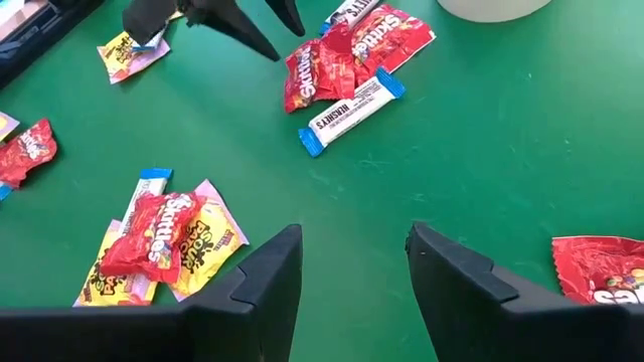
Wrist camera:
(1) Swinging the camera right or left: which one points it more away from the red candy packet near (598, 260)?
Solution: Left
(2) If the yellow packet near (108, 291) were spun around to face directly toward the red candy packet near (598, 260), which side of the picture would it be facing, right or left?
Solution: Right
